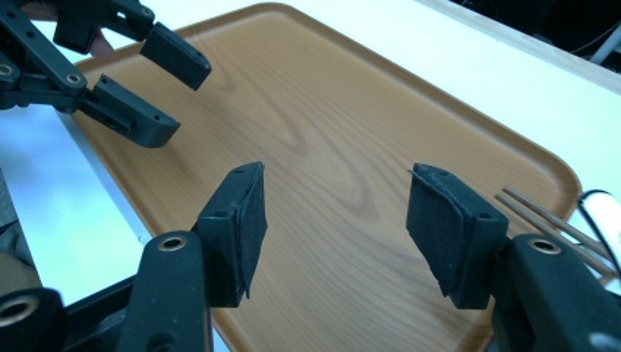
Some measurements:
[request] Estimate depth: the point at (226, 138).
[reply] 0.258 metres.
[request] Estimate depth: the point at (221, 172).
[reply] 0.236 metres.
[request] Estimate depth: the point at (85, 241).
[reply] 0.199 metres.
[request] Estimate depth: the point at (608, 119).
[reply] 0.298 metres.
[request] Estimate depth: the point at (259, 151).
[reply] 0.251 metres.
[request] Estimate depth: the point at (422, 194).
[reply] 0.094 metres.
